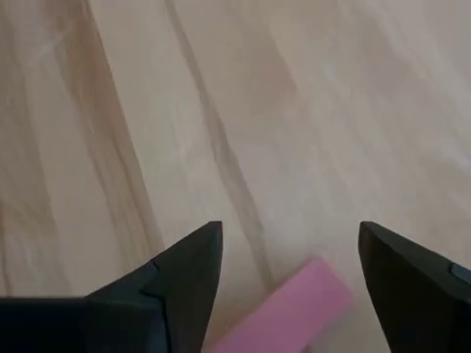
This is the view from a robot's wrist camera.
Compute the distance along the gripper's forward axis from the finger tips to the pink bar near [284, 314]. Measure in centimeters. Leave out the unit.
0.9
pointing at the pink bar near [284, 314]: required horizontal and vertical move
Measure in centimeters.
left 0.1 and down 4.4
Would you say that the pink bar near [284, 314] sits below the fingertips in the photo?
yes
